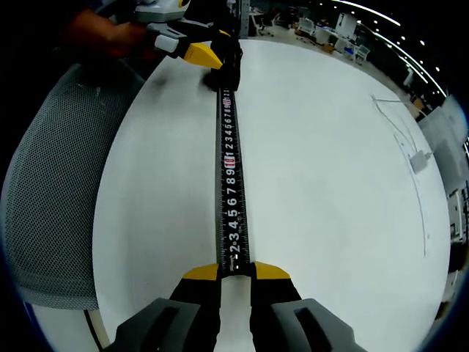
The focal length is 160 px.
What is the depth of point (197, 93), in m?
0.192
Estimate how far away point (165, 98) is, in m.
0.192
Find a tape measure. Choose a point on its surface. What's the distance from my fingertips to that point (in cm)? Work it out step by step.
Where the fingertips would meet: at (241, 257), depth ≈ 12.5 cm
Tape measure: at (233, 258), depth ≈ 10.5 cm
Ahead = object depth - fingertip depth = 10.5 - 12.5 = -2.0 cm
Right of the fingertips ≈ -0.6 cm
Down from the fingertips ≈ -0.9 cm
Straight-line distance = √(ahead² + right² + down²) = √((-2.0)² + (-0.6)² + (-0.9)²) = 2.3 cm
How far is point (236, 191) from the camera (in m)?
0.130
